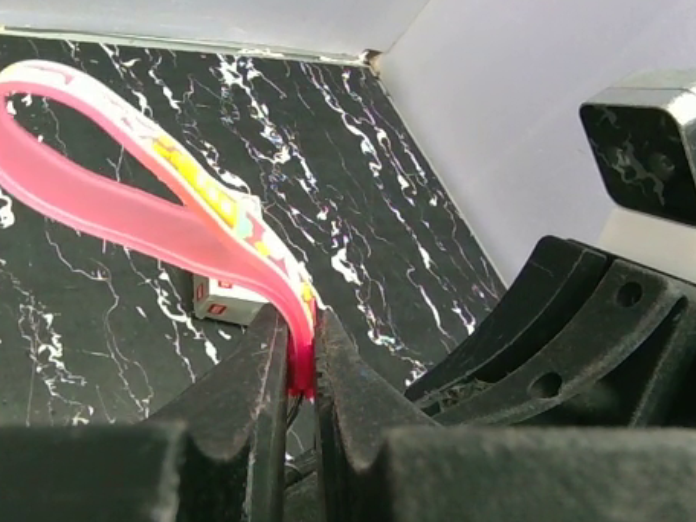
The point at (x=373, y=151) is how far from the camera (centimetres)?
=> Approximately 74.1 cm
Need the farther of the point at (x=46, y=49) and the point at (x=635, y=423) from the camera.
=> The point at (x=46, y=49)
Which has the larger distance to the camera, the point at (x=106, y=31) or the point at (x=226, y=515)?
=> The point at (x=106, y=31)
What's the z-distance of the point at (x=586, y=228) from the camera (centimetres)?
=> Approximately 72.6 cm
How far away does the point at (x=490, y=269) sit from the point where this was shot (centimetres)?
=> Approximately 75.4 cm
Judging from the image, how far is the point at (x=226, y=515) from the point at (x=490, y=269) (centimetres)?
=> Approximately 72.8 cm
